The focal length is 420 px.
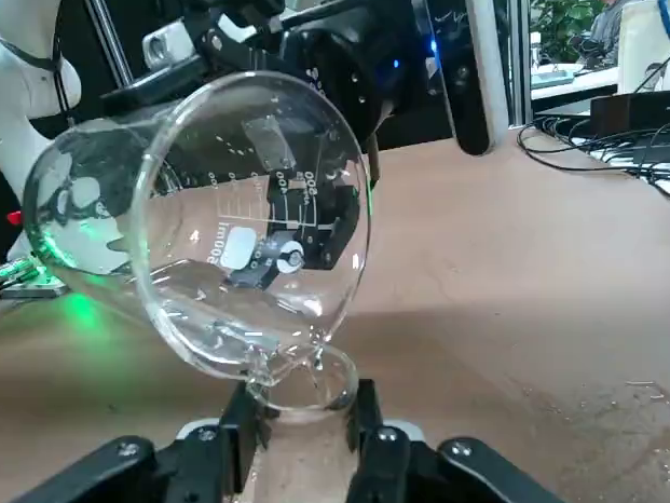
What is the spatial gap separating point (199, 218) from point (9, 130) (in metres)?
0.555

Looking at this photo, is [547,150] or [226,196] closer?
[226,196]

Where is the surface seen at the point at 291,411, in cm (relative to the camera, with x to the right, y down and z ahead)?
(-1.4, 5.1, 13.2)

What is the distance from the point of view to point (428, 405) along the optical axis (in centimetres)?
34.0

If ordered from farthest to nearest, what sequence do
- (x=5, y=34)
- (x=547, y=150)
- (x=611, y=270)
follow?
(x=547, y=150)
(x=5, y=34)
(x=611, y=270)

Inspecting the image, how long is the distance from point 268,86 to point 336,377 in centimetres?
15.7

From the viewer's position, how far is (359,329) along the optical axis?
1.497 ft

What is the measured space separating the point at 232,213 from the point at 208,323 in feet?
0.303

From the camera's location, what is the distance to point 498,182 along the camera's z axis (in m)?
0.819

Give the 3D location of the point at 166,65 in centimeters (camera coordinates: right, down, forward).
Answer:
(-10.8, -12.0, 26.6)

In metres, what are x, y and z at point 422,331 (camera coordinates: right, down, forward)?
(0.090, 0.083, 0.432)

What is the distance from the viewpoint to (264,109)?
0.247m

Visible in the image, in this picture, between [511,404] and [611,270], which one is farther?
[611,270]

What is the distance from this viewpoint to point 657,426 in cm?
28.3

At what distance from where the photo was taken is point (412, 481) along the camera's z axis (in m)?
0.097

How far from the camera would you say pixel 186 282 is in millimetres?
241

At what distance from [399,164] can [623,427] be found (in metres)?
0.914

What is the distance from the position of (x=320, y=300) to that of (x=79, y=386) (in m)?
0.351

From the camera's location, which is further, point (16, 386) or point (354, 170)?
point (16, 386)

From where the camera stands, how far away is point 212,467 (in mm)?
90

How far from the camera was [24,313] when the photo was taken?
689 mm

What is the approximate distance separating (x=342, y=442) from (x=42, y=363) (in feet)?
1.777

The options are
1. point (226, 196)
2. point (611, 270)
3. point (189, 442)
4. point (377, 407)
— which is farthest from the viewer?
point (611, 270)
